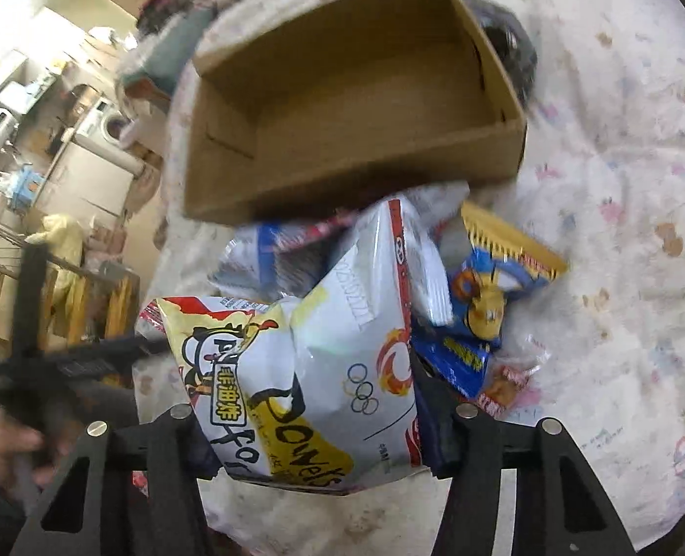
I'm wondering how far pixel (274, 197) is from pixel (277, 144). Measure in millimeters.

About 153mm.

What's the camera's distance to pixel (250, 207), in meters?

About 0.23m.

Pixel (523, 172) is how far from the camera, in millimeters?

About 203mm.

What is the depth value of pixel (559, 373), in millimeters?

About 136mm.

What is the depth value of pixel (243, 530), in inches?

About 8in.

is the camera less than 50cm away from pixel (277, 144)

Yes.

